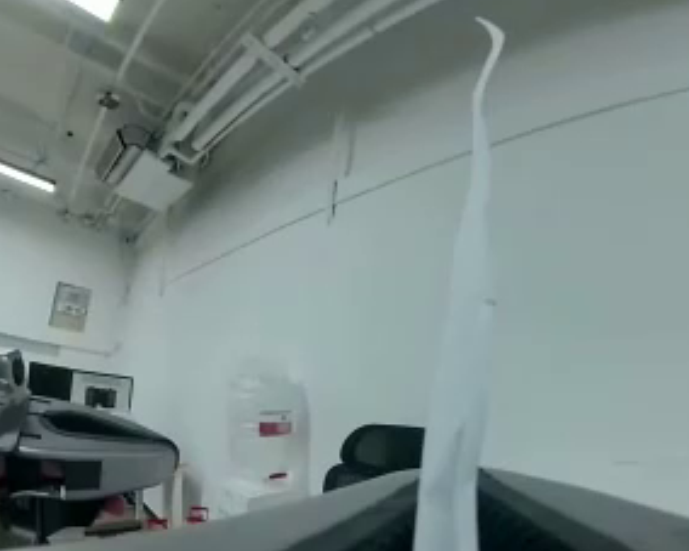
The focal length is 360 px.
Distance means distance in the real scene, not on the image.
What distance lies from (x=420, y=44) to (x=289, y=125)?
1184mm

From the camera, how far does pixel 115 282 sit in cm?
538.0

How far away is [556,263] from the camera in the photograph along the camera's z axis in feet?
3.22

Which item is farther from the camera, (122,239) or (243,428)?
(122,239)

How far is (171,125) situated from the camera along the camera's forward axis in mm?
2933

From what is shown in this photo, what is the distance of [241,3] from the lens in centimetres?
249.0

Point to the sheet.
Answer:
(464, 338)

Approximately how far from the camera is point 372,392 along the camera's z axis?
1.39 meters

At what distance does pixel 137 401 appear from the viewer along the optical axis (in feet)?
12.52

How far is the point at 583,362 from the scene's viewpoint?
2.751ft

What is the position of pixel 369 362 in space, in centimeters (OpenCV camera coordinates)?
(9.3, 34.5, 144.0)

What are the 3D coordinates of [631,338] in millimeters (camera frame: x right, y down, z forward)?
(743, 166, 755)

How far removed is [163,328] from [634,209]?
3827mm

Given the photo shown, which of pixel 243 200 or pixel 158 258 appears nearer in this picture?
pixel 243 200

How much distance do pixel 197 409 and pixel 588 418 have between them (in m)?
2.50

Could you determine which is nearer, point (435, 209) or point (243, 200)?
point (435, 209)

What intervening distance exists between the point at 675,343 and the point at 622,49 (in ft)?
3.63

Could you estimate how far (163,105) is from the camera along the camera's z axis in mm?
3158
